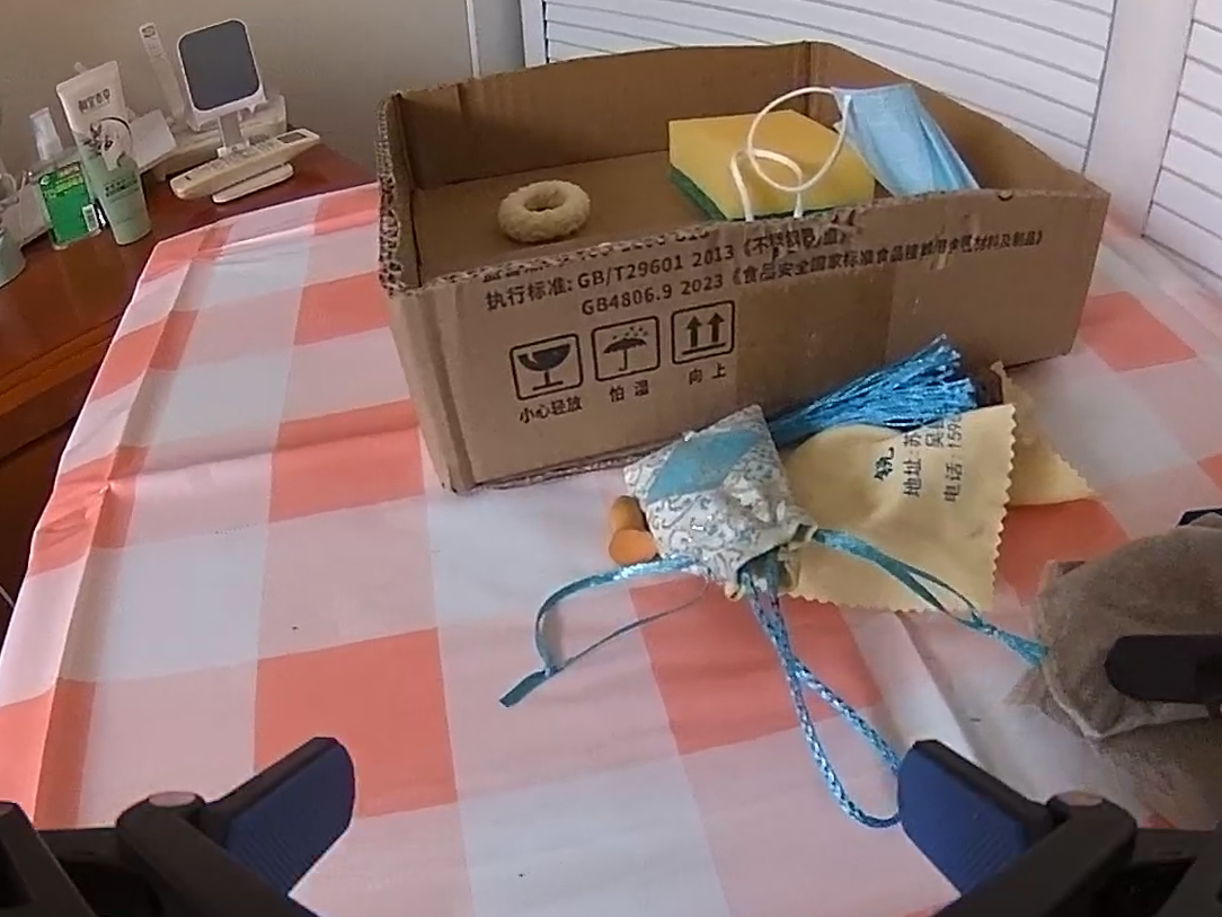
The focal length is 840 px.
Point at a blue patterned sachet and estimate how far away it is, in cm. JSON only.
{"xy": [722, 502], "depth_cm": 21.8}
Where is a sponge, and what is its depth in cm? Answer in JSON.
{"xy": [767, 152], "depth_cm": 31.8}
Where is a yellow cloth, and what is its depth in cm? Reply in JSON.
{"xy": [908, 513], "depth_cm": 22.3}
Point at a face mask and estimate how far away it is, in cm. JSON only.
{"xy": [908, 141], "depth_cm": 25.3}
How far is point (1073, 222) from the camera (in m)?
0.251
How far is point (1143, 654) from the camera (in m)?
0.171
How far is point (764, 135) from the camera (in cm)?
35.6
